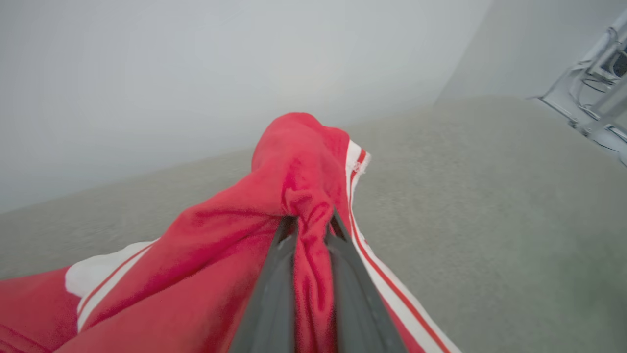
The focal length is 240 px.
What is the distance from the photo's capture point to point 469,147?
1.235 feet

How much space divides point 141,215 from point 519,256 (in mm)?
425

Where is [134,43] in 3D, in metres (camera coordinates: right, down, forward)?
(-0.211, -0.151, 0.276)

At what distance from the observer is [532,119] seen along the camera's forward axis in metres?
0.474

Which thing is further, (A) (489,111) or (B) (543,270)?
(A) (489,111)

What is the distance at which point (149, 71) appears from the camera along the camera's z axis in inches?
12.07

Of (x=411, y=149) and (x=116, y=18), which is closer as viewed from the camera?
(x=116, y=18)

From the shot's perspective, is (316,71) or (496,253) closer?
(496,253)

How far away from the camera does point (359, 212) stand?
279 millimetres

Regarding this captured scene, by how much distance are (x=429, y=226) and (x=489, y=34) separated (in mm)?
528

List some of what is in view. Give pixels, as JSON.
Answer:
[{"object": "garment", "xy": [294, 196]}]

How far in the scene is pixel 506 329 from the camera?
0.706 feet

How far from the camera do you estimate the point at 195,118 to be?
38.2 cm

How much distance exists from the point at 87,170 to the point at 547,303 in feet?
2.074

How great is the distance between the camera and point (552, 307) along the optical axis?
23.3 cm

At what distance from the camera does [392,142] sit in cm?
36.8

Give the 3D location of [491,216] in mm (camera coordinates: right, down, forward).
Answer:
(219, 57, 291)

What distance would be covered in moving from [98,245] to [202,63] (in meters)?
0.249
